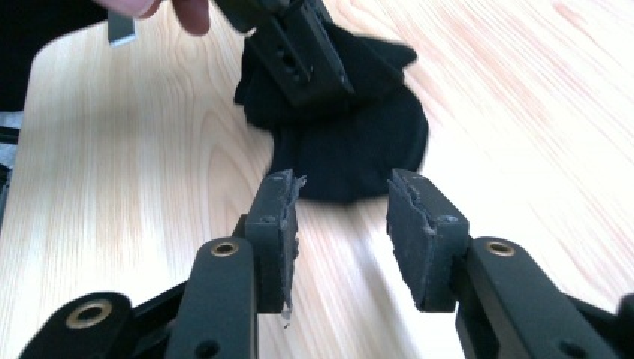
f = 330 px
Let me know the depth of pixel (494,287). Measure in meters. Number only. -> 0.05
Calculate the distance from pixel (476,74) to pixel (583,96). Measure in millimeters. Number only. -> 52
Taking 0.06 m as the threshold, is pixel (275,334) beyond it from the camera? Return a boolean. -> true
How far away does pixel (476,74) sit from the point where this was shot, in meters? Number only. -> 0.18
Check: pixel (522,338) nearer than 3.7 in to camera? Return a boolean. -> true
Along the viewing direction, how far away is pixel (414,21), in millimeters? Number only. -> 211
